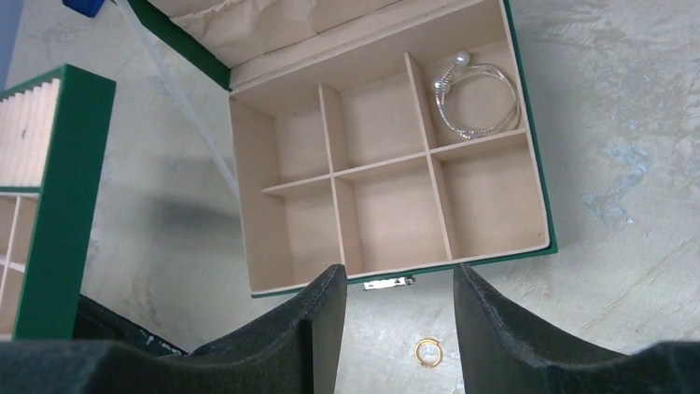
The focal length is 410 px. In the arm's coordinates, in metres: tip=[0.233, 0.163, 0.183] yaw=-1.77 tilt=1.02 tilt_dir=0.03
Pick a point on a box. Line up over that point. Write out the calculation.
Box: pixel (391, 198)
Going straight down, the gripper lands at: (482, 268)
Error right in the picture: about -0.072 m
Error up in the picture: about 0.058 m
Picture right, in the arm's axes = (cos(yaw), sin(yaw)) = (cos(-1.77), sin(-1.77)) = (-0.198, -0.980)
Picture up, in the arm's axes = (-sin(yaw), cos(yaw)) = (0.980, -0.198)
Move = error right * picture right + error up * picture up = -0.072 * (-0.198, -0.980) + 0.058 * (0.980, -0.198) = (0.071, 0.059) m
New position = tip + move = (0.233, 0.163) + (0.071, 0.059) = (0.304, 0.222) m
Distance to move = sqrt(0.071^2 + 0.059^2) = 0.092 m
Already lined up (within 0.02 m)? 0.092 >= 0.02, so no
